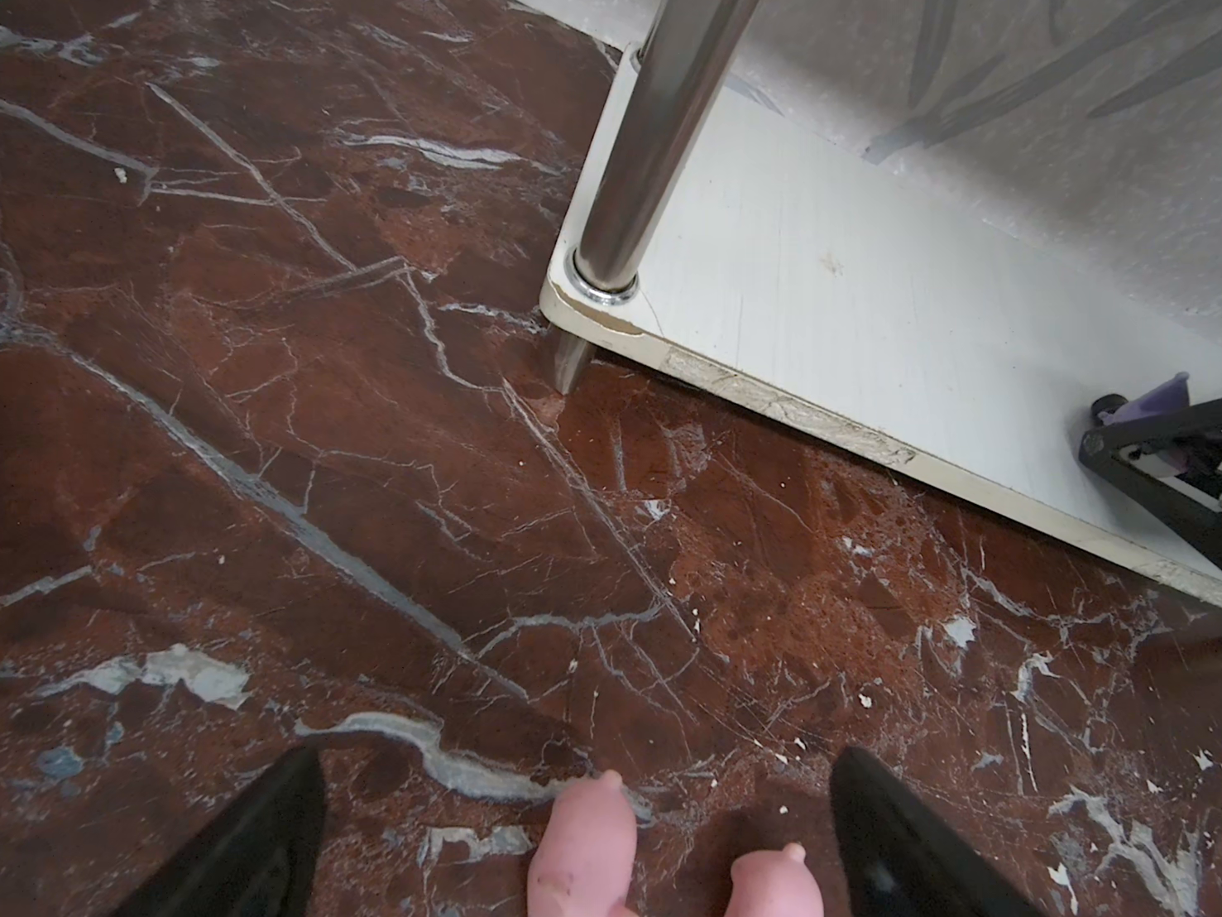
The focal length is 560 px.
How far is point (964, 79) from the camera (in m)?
0.446
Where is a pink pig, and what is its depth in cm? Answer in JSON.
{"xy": [577, 886], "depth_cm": 16.5}
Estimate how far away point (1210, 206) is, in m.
0.486
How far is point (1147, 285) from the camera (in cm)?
54.8
